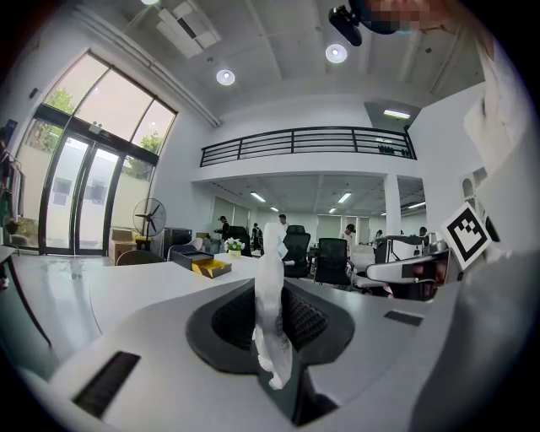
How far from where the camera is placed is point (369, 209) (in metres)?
5.255

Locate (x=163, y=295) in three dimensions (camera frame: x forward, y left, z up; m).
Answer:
(0.377, 0.419, -0.323)

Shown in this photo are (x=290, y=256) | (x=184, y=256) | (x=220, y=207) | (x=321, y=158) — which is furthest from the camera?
(x=220, y=207)

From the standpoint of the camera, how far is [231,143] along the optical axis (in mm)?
3596

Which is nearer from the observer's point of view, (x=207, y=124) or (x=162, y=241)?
(x=162, y=241)

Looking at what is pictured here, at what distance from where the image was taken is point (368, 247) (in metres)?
1.799

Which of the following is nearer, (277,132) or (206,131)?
(277,132)

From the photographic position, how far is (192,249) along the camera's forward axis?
1.155m

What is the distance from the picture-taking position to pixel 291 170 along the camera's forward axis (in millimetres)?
2655

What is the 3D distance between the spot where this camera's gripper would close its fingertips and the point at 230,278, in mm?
690

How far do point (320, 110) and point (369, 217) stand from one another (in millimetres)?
5417

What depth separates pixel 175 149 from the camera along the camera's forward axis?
3.029 metres

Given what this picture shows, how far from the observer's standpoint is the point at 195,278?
59.9 cm

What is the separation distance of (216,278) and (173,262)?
16.08 inches

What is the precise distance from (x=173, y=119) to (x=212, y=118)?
4.490 feet

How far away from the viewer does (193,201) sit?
3.899 m

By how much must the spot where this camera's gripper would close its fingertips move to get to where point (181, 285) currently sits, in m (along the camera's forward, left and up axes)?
(0.387, 0.416, -0.281)

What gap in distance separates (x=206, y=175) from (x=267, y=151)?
1.929 meters

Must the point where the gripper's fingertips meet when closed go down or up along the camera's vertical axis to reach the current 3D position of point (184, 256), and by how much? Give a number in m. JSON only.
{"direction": "down", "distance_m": 0.217}

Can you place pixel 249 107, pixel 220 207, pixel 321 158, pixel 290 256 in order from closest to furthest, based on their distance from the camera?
pixel 290 256 → pixel 321 158 → pixel 249 107 → pixel 220 207

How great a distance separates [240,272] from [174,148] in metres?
4.143

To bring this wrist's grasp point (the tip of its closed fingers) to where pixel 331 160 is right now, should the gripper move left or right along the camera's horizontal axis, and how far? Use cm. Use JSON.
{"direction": "right", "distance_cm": 134.0}

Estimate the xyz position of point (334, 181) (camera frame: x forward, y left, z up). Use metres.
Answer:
(3.400, -1.978, 1.003)

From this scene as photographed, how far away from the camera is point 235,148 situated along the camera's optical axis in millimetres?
3503

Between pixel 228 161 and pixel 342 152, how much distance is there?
291.4cm

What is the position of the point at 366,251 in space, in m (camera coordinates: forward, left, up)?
(1.775, -1.672, -0.591)

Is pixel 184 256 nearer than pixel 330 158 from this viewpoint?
Yes
